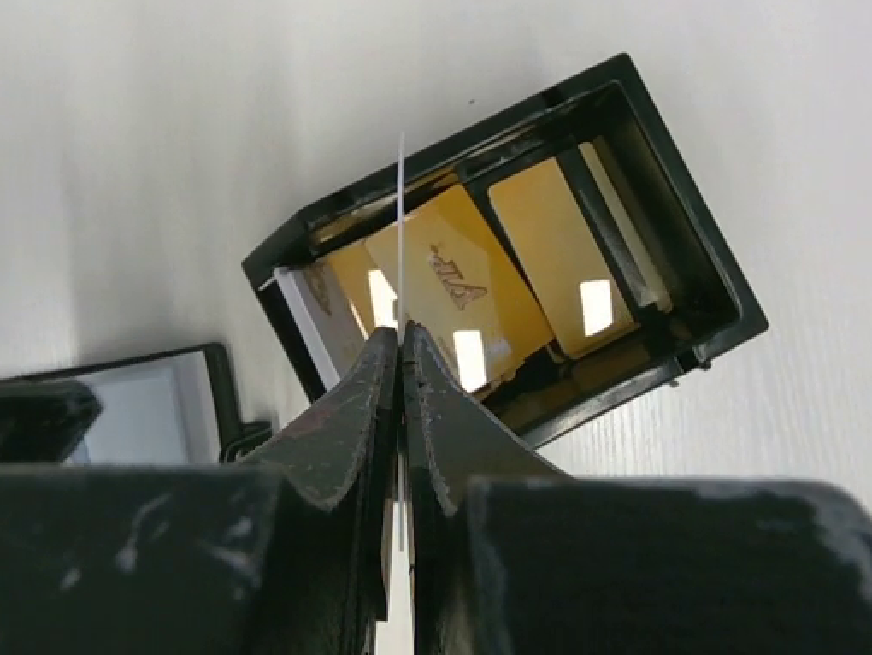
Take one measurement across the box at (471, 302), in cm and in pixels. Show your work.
Actual size ≈ 18.2 cm
Edge pixels: (302, 383), (698, 194)
Size in the image = √((698 - 302)² + (383 - 194)²) = 439 px
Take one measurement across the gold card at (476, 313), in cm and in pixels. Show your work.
Actual size ≈ 8.6 cm
Edge pixels: (412, 213), (513, 369)
Size in the image = √((513 - 412)² + (369 - 213)²) = 186 px
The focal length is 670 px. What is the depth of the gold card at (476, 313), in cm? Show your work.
Distance = focal length · actual size / size in the image = 670 · 8.6 / 186 = 31.0 cm
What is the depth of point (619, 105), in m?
0.274
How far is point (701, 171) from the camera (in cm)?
33.5
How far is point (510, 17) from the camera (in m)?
0.340
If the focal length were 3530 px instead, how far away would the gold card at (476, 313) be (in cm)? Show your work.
Distance = focal length · actual size / size in the image = 3530 · 8.6 / 186 = 163.2 cm
